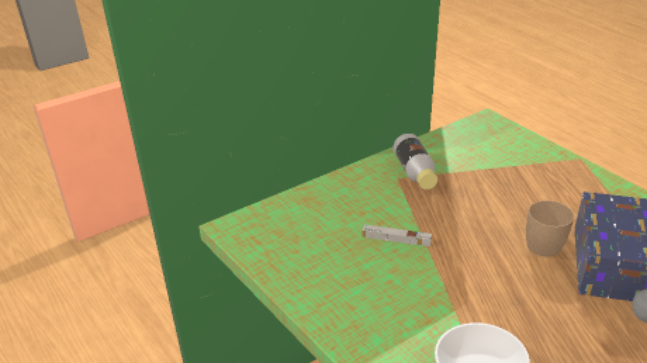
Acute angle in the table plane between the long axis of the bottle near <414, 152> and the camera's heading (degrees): 12°
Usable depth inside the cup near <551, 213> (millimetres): 53 mm
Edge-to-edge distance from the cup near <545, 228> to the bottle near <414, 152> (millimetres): 167 mm
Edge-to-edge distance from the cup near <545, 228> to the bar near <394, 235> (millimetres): 133 mm
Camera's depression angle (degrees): 34°
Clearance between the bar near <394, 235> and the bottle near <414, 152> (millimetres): 111 mm
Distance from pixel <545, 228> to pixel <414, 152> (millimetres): 267 mm
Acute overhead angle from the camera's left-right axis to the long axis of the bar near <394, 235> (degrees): 15°
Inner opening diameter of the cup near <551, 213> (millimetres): 59 mm
